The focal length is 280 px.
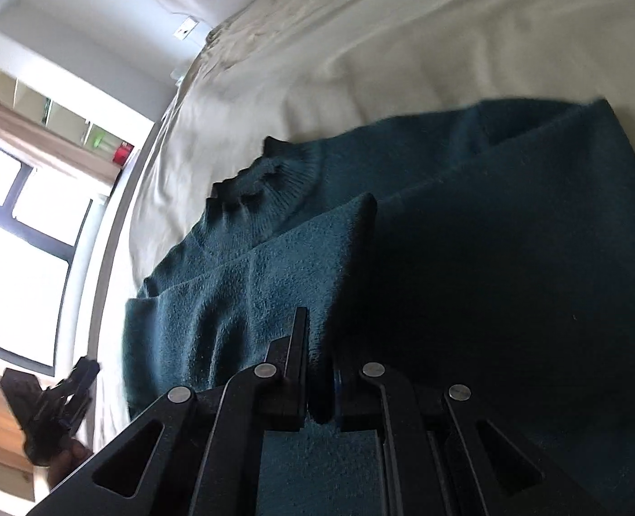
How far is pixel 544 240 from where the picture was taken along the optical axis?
118mm

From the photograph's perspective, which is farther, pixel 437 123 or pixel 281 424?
pixel 437 123

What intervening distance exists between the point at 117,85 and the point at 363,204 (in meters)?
2.246

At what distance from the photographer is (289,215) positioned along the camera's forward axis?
0.226 meters

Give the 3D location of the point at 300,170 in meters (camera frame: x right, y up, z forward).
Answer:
(-0.014, 0.074, 0.233)

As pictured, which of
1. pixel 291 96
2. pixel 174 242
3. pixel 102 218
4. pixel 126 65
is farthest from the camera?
pixel 102 218

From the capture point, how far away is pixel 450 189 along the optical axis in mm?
155

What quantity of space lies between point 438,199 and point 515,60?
0.444 feet

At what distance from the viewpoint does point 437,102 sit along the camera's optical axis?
0.170 metres

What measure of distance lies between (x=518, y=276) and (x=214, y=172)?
36.2cm

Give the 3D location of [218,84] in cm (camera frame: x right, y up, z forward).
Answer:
(-24.1, 41.5, 55.8)

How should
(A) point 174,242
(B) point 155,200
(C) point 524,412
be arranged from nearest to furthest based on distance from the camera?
(C) point 524,412, (A) point 174,242, (B) point 155,200

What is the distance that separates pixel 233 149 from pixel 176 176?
7.82 inches

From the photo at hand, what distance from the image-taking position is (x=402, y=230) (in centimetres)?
16.0

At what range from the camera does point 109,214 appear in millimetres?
1466

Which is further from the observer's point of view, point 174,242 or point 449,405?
point 174,242

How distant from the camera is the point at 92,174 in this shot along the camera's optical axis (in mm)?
1712

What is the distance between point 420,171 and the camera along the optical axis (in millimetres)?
171

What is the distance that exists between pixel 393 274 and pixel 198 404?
0.119 metres

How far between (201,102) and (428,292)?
68.7 cm

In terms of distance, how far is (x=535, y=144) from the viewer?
13.0 cm

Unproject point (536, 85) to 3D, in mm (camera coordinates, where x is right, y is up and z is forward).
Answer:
(147, 114, 120)

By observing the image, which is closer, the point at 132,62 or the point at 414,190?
the point at 414,190
